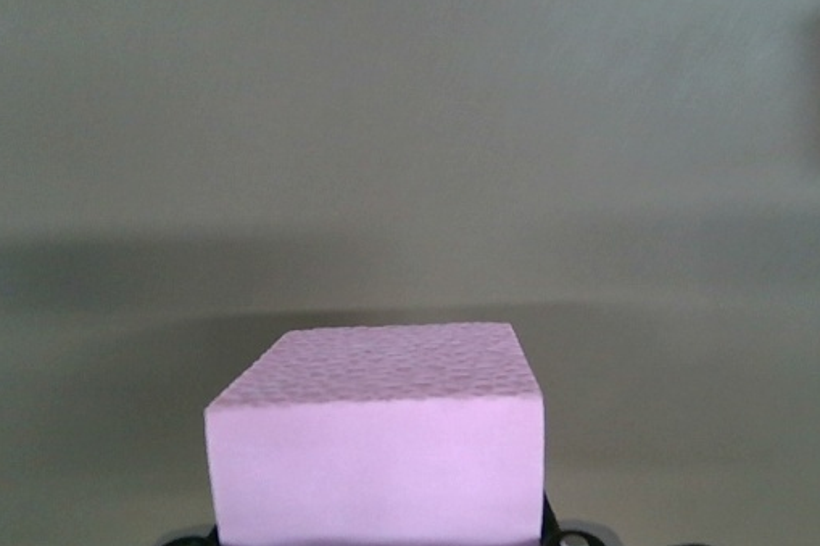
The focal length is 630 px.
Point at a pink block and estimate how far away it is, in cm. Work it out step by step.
Position in the image: (376, 453)
Edge pixels: (211, 481), (542, 481)
Span in pixels = 542 - 211 = 331 px
Actual span: about 6.0 cm
Depth = focal length * actual span / span in pixels = 630 * 6.0 / 331 = 11.4 cm
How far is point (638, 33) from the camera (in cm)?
22.5
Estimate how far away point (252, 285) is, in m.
0.235
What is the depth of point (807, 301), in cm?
24.5
